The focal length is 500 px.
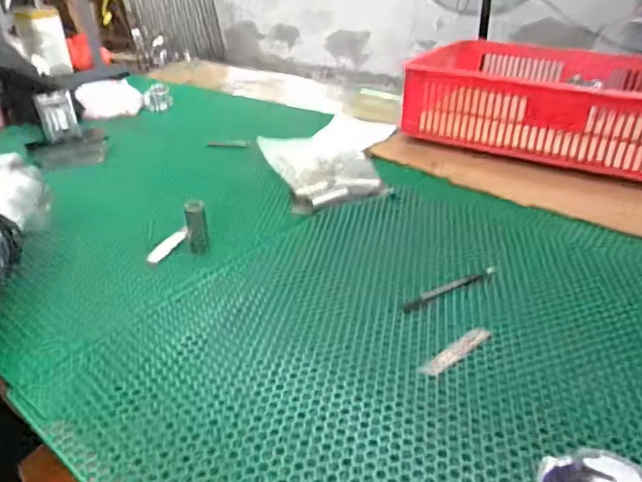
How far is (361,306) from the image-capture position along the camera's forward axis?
2.081 feet

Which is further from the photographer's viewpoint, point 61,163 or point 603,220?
point 61,163

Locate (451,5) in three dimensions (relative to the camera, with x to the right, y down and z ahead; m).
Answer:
(0.503, -0.909, 1.942)

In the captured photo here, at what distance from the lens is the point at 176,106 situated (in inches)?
52.19

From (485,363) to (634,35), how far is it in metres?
1.701

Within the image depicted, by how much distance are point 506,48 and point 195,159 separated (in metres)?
0.799

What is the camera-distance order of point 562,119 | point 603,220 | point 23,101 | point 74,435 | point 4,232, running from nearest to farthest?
1. point 74,435
2. point 4,232
3. point 603,220
4. point 562,119
5. point 23,101

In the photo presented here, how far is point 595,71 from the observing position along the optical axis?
109.6 cm

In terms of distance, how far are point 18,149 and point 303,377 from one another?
88.9 cm

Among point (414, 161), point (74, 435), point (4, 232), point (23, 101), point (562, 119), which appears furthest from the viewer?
point (23, 101)

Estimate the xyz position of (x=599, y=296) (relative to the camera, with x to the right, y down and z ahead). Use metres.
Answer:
(0.345, 0.069, 0.637)

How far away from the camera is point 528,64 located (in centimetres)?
117.0

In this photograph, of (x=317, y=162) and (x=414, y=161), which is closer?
(x=317, y=162)

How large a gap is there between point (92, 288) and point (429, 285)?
443 mm

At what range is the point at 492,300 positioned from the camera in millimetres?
629

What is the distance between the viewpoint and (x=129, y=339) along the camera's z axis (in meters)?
0.578

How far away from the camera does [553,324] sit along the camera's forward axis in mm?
602

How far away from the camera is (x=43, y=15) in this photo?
4.642 feet

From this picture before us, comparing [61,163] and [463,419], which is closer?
[463,419]

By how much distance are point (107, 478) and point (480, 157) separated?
823 mm

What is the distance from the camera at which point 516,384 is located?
0.520m

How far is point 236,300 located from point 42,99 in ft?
2.630

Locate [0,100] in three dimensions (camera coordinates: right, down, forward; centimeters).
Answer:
(-78.2, -34.2, 120.1)
